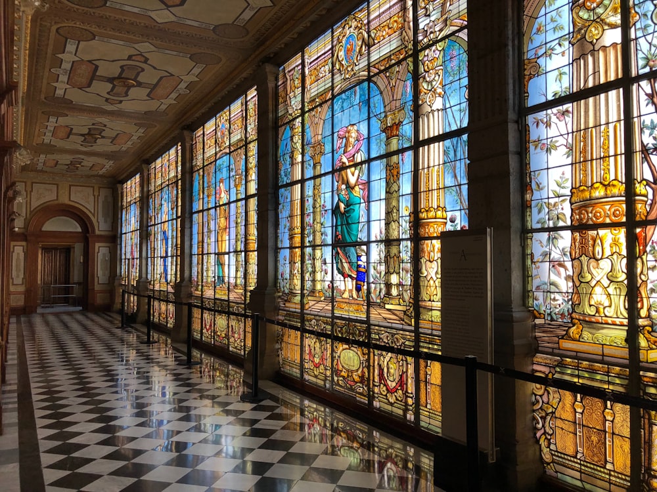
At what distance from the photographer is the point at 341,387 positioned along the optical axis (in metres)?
6.82

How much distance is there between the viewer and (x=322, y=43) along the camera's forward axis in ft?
24.6

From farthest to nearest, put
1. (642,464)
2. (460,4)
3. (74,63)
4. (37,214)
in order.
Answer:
1. (37,214)
2. (74,63)
3. (460,4)
4. (642,464)

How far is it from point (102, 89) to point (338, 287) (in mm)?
7653

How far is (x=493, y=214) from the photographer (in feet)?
14.5

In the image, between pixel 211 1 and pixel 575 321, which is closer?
pixel 575 321

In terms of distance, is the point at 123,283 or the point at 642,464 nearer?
the point at 642,464

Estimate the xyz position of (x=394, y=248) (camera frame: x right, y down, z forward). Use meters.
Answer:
(0.77, 0.03, 5.89)

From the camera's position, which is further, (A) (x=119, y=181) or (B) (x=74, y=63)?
(A) (x=119, y=181)

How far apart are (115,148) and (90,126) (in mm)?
2629

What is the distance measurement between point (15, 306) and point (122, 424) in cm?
1770

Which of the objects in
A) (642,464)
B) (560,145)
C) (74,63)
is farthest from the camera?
(74,63)

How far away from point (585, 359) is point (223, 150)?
8.91 m

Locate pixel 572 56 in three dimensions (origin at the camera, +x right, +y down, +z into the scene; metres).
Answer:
(1.95, -1.52, 4.06)

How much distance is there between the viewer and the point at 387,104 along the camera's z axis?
6074 millimetres

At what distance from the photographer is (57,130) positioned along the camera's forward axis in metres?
14.5

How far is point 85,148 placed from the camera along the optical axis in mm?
16719

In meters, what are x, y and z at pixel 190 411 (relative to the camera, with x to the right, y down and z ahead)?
(-1.79, 2.14, 6.56)

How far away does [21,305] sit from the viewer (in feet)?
67.8

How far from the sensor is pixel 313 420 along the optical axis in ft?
20.4

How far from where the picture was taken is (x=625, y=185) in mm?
3648

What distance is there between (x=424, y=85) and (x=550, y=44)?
1.55 m

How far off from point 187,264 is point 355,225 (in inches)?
298
